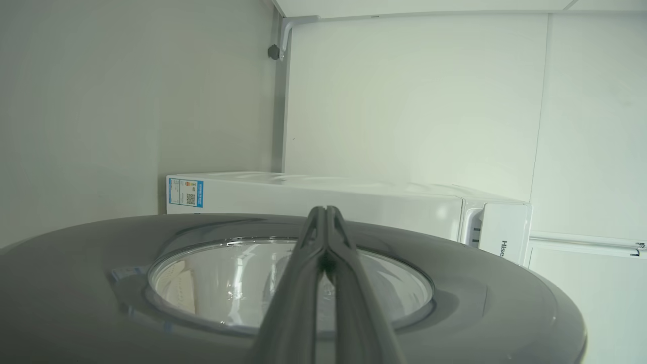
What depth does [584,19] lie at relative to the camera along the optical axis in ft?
2.71

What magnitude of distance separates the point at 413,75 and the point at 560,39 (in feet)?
1.75

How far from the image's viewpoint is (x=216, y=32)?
0.81 metres

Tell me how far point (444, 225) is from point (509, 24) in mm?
947

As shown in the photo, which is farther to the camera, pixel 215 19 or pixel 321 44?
pixel 321 44

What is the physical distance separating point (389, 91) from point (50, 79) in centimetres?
102.6

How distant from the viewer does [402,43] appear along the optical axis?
40.76 inches

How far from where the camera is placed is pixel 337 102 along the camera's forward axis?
3.702ft

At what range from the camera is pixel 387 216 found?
1.569ft

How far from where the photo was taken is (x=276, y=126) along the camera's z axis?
48.22 inches

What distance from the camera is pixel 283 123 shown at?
1224 mm

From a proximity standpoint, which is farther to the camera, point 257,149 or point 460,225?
point 257,149

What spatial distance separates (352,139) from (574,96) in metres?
0.84

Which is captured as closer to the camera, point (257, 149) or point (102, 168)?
point (102, 168)

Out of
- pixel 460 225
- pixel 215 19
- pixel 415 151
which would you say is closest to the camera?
pixel 460 225

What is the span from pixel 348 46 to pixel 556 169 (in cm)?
96.9

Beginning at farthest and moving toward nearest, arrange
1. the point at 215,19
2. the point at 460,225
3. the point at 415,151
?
the point at 415,151, the point at 215,19, the point at 460,225

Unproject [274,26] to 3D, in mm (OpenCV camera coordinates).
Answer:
(-233, -735, 1187)

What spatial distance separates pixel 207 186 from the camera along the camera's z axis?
0.58 metres

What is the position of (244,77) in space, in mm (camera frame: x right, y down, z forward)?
(-312, -399, 983)

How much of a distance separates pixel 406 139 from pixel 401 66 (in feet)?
1.03

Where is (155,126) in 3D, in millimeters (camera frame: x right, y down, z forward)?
(-418, -125, 607)

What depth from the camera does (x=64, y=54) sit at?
41.2 cm
